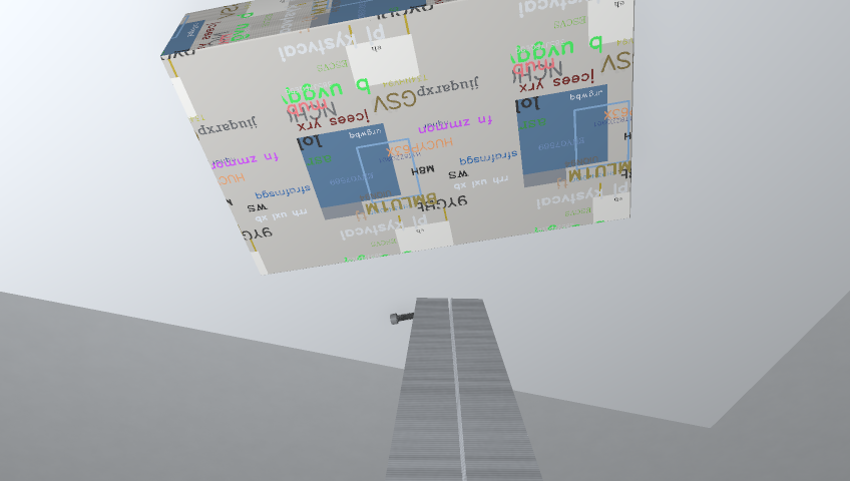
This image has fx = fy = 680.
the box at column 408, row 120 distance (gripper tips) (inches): 11.1
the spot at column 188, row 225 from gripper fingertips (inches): 17.1
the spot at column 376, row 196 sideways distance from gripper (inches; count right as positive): -1.2
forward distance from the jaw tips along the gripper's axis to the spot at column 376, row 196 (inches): 10.5
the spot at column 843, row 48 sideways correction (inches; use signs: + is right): +10.9
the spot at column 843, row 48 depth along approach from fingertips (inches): 13.0
